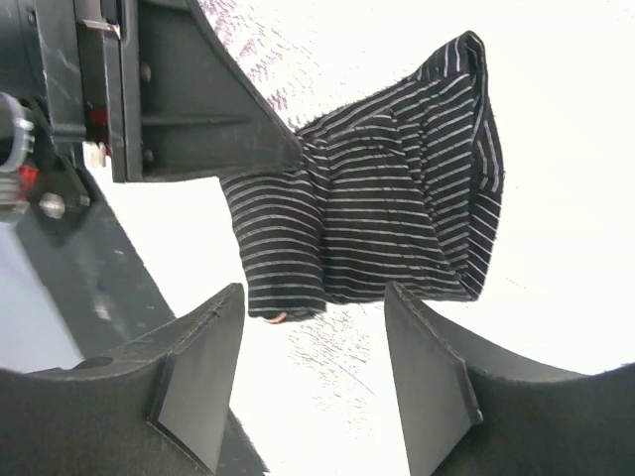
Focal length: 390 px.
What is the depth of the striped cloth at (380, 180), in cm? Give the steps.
Actual size: about 12.8 cm
Opposite edges: (229, 206), (501, 160)
Size in pixels = sqrt((501 - 229)^2 + (206 - 160)^2) = 276 px
Distance from the camera = focal length * actual size / size in pixels = 390 * 12.8 / 276 = 18.1 cm
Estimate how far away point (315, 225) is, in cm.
18.9
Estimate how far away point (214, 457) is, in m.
0.107
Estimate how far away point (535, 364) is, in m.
0.075
